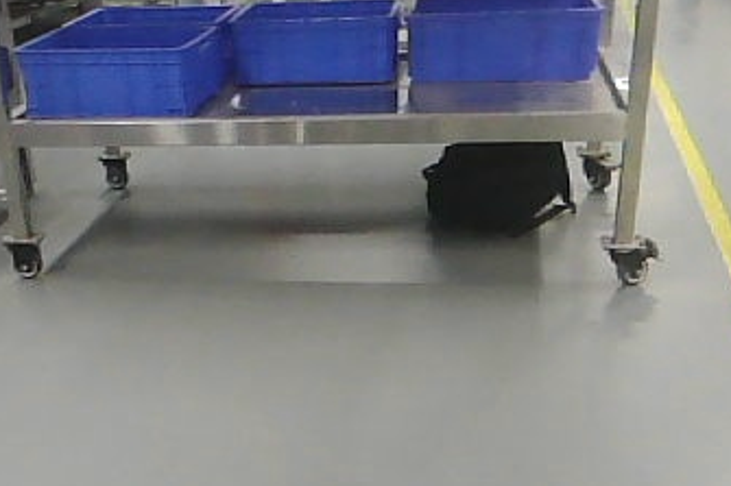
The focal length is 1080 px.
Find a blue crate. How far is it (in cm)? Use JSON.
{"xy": [502, 35], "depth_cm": 251.0}
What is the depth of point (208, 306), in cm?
238.7
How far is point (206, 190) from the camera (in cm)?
308.8
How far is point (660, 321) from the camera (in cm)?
219.8
